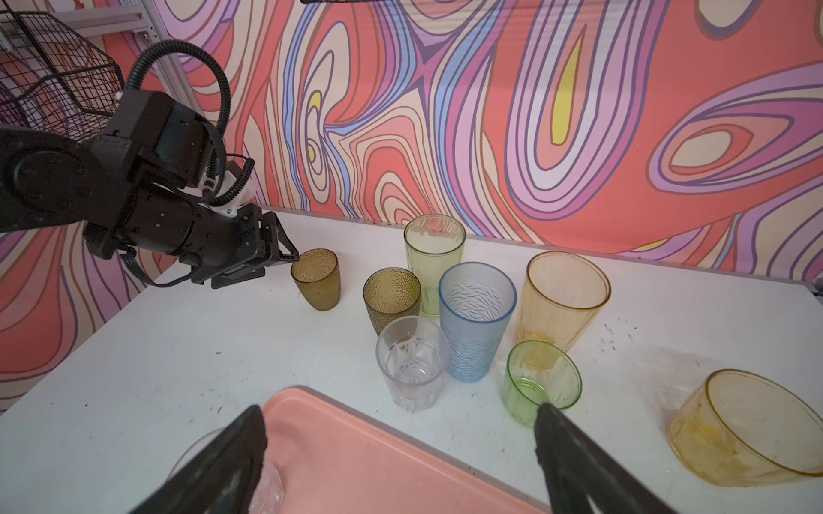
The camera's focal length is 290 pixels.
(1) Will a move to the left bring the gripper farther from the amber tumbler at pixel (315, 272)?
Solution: No
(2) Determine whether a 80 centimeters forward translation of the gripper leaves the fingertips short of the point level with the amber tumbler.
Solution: No
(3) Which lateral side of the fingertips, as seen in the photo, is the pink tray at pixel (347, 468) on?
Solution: Left
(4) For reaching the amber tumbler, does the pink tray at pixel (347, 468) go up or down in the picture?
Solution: Up
